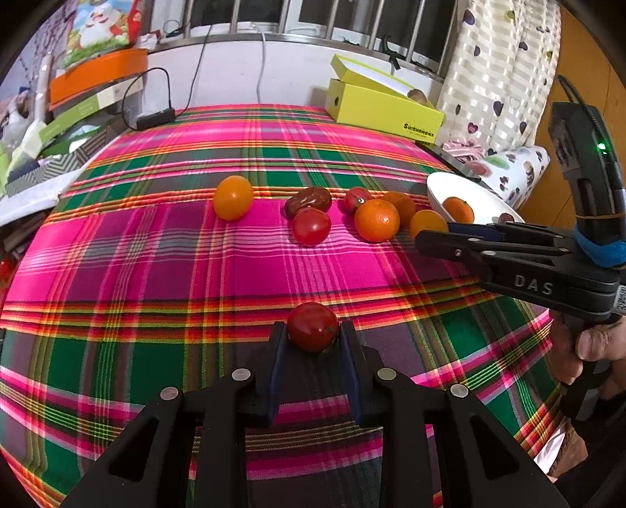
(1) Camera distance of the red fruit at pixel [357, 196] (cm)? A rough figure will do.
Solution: 20 centimeters
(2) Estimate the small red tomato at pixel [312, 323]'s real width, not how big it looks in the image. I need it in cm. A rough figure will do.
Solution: 3 centimeters
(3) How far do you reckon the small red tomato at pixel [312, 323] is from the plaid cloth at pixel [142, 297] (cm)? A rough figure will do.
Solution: 11 centimeters
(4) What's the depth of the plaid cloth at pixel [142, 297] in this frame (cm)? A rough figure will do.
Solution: 13 centimeters
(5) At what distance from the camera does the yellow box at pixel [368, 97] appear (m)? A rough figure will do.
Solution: 0.42 meters
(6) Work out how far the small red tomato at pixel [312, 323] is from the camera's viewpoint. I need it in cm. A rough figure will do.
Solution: 11 centimeters
